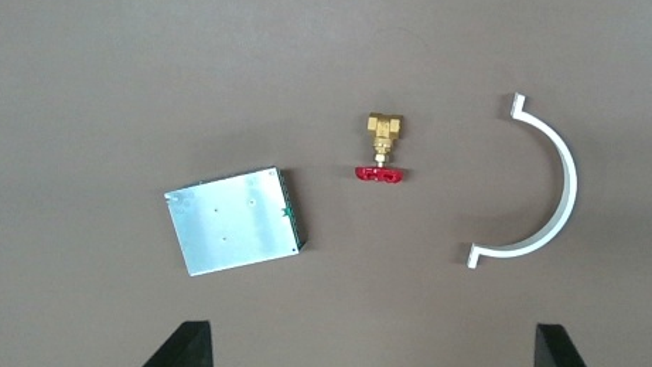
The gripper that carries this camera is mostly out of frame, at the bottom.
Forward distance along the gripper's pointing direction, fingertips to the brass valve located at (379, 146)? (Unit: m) 0.431
